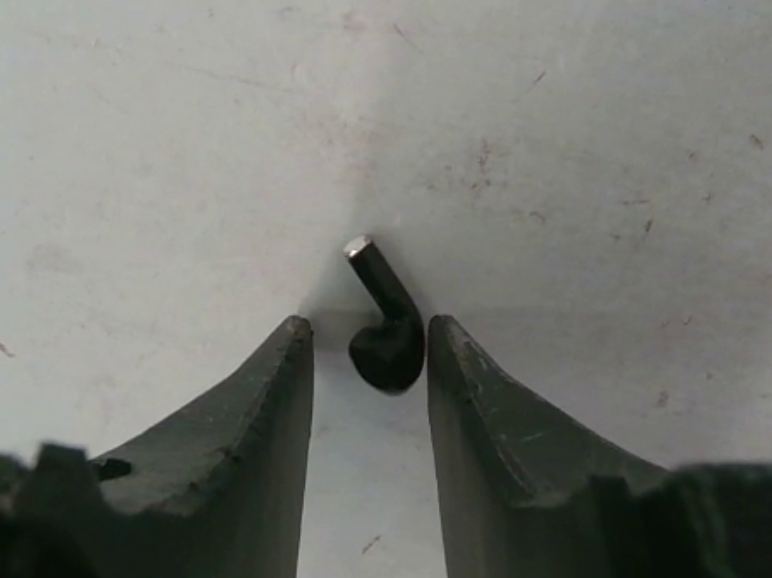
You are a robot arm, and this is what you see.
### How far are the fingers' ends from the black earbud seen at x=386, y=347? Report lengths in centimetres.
Roughly 0.6 centimetres.

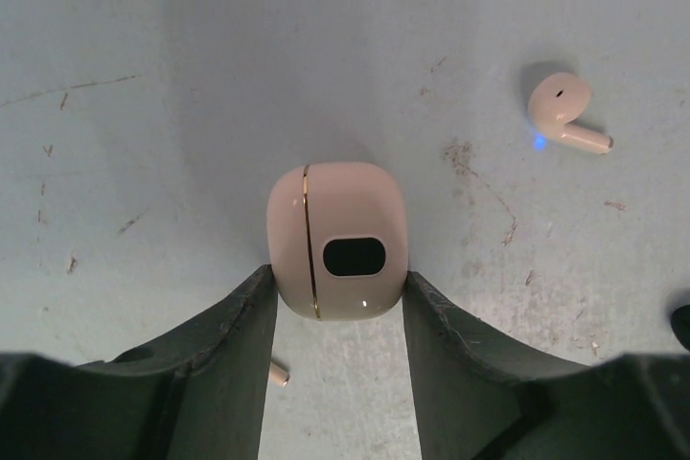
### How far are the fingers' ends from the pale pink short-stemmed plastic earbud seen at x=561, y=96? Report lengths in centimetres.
Roughly 9.2 centimetres.

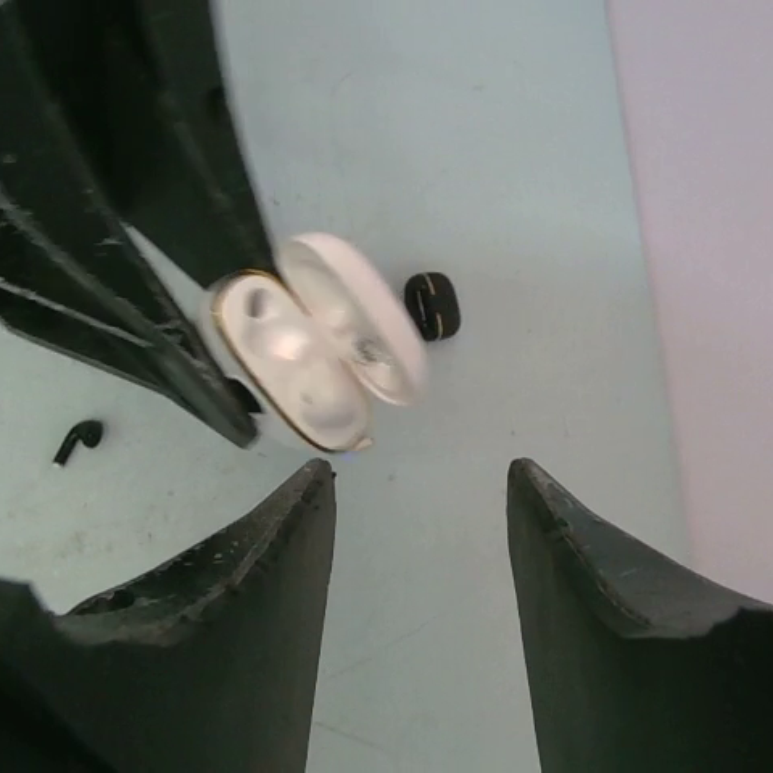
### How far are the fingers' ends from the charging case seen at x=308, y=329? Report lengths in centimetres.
Roughly 5.3 centimetres.

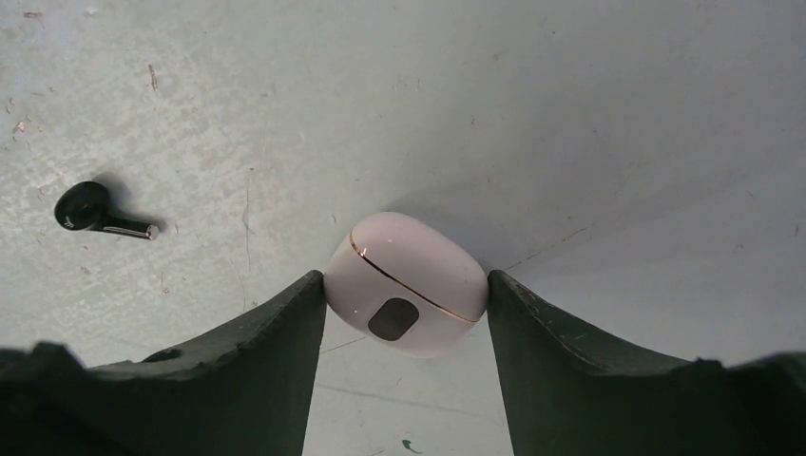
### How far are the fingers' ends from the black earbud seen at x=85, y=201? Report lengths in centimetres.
Roughly 11.5 centimetres.

